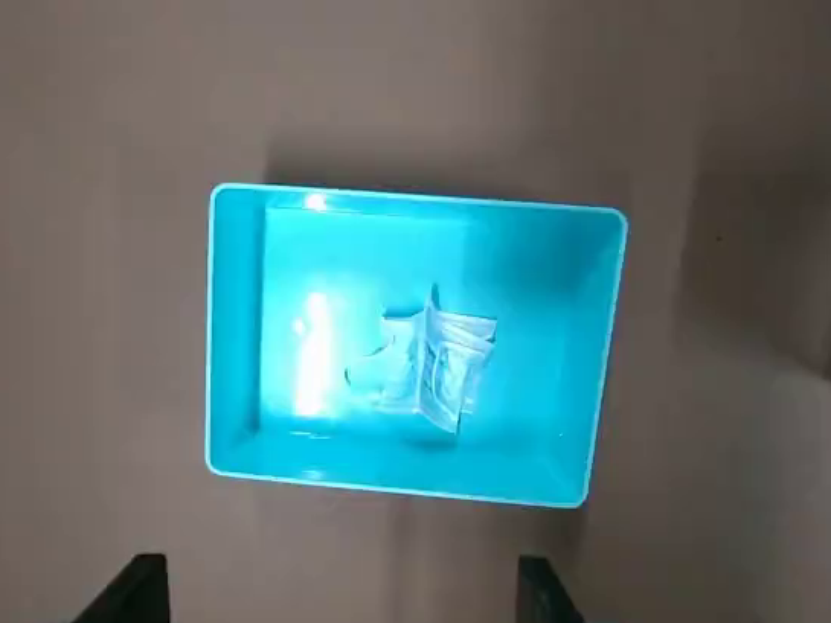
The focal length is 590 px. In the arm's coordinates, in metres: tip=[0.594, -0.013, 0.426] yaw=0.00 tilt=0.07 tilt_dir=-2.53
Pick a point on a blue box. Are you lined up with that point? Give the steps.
Blue box: pixel (308, 262)
Going straight down, the gripper lands at: (401, 353)
Gap right in the image ≈ -0.089 m
Gap up in the image ≈ 0.087 m
Image right, in the arm's axes = (cos(yaw), sin(yaw)) = (cos(0.00), sin(0.00)) = (1.000, 0.000)
Image up, in the arm's axes = (-sin(yaw), cos(yaw)) = (0.000, 1.000)
Move = gap right * image right + gap up * image up = -0.089 * (1.000, 0.000) + 0.087 * (0.000, 1.000) = (-0.089, 0.087) m
Goal = tip + move = (0.594, -0.013) + (-0.089, 0.087) = (0.505, 0.074) m
Length of the move = sqrt((-0.089)^2 + 0.087^2) = 0.124 m
Lined up (within 0.02 m)? 0.124 >= 0.02, so no
